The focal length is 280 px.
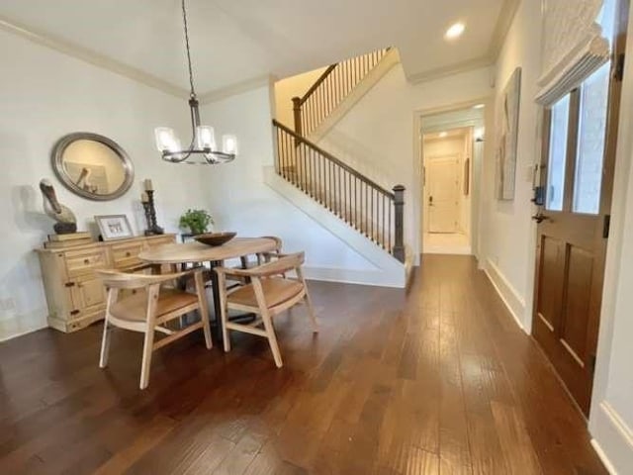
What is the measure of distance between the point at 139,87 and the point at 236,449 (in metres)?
4.20

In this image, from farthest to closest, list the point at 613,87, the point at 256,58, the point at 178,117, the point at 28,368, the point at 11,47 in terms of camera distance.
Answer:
the point at 178,117, the point at 256,58, the point at 11,47, the point at 28,368, the point at 613,87

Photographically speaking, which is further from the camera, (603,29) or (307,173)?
(307,173)

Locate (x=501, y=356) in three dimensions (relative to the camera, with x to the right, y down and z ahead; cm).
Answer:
(124, 80, 187)

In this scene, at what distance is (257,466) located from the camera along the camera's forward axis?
1.16 metres

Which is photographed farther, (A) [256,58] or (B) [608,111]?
(A) [256,58]

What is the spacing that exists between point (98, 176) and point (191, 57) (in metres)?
1.76

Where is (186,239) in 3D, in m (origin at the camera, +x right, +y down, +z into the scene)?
(-1.95, 0.04, 4.18)

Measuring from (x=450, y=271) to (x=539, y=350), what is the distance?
84.6 inches

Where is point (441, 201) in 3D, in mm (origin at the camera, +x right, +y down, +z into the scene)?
(3471, -1002, 7738)

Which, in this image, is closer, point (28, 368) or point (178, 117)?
point (28, 368)

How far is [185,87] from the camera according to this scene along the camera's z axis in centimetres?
407

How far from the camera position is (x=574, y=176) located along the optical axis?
1.56m

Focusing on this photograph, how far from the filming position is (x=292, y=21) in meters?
2.77

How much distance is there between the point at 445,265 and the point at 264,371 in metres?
3.50

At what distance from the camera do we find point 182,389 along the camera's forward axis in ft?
5.53

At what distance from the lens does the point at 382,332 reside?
2.29m

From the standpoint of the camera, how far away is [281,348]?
83.2 inches

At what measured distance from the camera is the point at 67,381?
71.0 inches

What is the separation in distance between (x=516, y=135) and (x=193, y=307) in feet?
10.2

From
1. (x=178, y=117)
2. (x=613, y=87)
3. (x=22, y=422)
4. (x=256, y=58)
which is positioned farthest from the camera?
(x=178, y=117)

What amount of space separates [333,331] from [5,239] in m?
3.02

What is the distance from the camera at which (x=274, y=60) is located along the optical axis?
11.7ft
